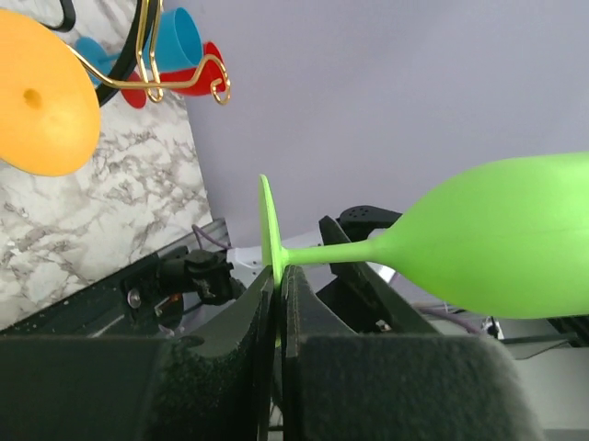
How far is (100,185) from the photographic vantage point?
1.770 ft

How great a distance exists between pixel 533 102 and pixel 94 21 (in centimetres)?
80.8

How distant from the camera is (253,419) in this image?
0.220 feet

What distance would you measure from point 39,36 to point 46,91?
25 millimetres

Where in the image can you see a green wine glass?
(506,239)

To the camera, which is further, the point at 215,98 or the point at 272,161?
the point at 272,161

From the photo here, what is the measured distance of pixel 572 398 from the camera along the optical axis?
2.180 metres

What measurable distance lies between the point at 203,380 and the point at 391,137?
80.2 cm

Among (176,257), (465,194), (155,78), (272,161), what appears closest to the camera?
(465,194)

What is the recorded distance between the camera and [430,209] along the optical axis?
0.550ft

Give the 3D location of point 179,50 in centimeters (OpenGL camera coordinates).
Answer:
(-16.6, 24.3, -49.9)

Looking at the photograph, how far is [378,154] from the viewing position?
2.628 feet

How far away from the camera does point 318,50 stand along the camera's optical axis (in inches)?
30.60

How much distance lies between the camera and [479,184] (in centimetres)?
16.1

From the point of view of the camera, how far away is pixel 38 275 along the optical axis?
1.384 feet

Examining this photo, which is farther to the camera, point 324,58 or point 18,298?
point 324,58

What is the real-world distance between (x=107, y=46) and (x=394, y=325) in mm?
635

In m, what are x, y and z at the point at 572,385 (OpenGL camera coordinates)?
(1.723, -1.004, -2.237)
